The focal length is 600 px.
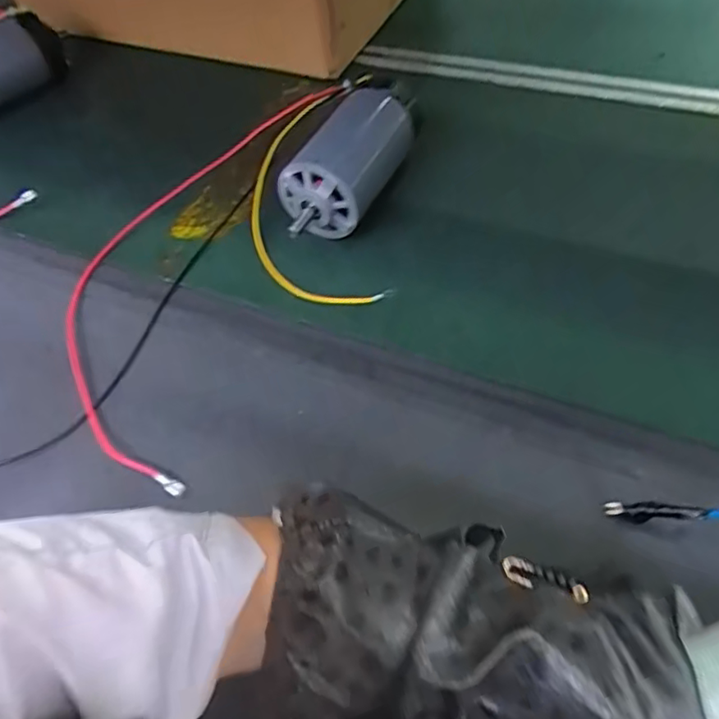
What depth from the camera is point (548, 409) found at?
433 millimetres

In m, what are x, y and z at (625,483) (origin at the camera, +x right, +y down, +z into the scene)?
(0.177, 0.082, 0.399)

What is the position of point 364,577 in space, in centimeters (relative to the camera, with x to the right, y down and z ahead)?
(0.2, 10.6, 29.1)

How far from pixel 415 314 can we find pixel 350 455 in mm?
125

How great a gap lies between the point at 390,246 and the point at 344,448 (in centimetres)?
24.1

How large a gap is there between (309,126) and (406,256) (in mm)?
161

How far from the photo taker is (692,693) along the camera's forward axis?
0.247 meters

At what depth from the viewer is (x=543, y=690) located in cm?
26.0

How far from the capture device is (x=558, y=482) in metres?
0.406

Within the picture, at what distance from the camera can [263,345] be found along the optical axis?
0.498 metres

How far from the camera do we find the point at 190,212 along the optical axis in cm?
61.3

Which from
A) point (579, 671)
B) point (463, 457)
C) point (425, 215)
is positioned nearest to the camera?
point (579, 671)

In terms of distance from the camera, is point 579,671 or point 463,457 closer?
point 579,671

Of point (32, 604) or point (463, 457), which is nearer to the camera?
point (32, 604)

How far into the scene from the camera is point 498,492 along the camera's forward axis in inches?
16.02

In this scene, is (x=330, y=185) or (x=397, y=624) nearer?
(x=397, y=624)

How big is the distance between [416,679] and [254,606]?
0.099m

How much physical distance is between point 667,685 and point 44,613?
247 mm

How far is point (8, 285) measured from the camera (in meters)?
0.585

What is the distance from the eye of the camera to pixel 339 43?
0.739 metres

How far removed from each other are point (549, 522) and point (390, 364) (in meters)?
0.165

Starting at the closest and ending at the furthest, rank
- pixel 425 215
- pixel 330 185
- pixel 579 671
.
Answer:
pixel 579 671, pixel 330 185, pixel 425 215

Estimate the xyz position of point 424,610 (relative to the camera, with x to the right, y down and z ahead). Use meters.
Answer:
(0.031, 0.117, 0.281)
